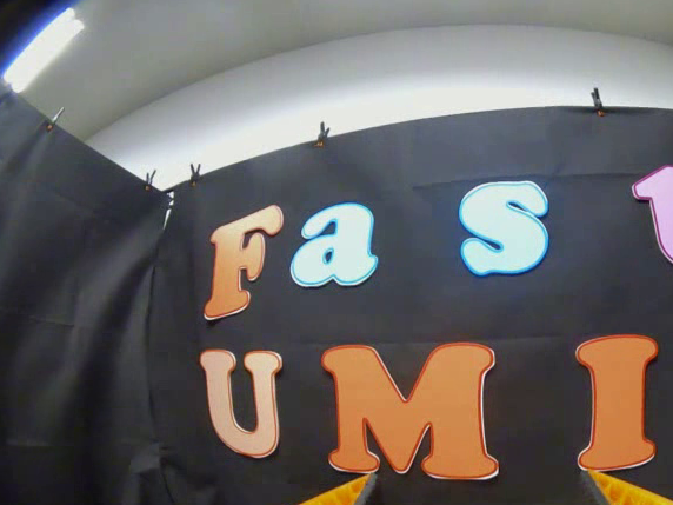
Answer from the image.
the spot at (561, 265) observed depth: 63.1 cm
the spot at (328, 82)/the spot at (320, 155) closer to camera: The spot at (320, 155)
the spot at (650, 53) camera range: 107.7 cm
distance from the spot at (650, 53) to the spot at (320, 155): 149.2 cm
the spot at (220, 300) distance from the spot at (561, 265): 85.9 cm
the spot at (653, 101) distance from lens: 93.4 cm
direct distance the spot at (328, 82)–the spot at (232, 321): 120.8 cm
